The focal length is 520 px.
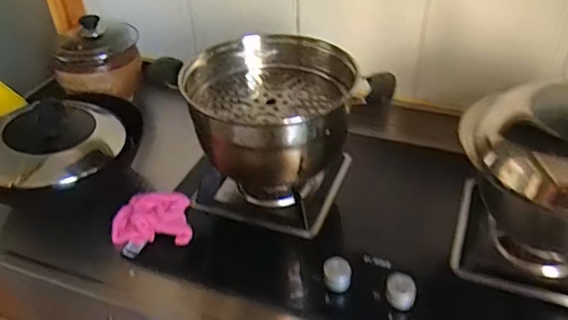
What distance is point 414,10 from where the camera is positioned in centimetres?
95.1

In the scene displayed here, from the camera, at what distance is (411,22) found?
96.3 cm

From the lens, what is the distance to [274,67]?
885mm

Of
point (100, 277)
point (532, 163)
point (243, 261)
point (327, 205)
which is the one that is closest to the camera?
point (532, 163)

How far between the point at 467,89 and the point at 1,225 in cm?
94.2

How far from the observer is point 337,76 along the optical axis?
86.7 centimetres

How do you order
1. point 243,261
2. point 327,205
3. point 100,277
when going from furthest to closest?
point 243,261
point 100,277
point 327,205

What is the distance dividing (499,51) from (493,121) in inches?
10.81

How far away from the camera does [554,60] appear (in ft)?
2.930

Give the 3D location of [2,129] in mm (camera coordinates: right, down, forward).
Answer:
(-469, -52, 867)

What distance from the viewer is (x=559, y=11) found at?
857mm

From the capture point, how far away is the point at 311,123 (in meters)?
0.763

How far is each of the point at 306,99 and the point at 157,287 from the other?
0.497 metres

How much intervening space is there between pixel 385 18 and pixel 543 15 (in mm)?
267

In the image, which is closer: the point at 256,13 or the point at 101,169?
the point at 101,169

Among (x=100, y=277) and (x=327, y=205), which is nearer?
(x=327, y=205)

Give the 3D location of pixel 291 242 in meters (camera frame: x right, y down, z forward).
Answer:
(0.016, 0.169, 1.066)

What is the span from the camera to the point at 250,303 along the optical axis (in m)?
1.091

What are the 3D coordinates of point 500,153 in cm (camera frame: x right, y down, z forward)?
(28.9, -0.8, 69.7)

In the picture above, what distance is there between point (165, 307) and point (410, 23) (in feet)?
2.395

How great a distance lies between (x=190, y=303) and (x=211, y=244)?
13.5 cm

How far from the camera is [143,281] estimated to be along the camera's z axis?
1.022 metres

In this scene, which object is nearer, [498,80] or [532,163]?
[532,163]
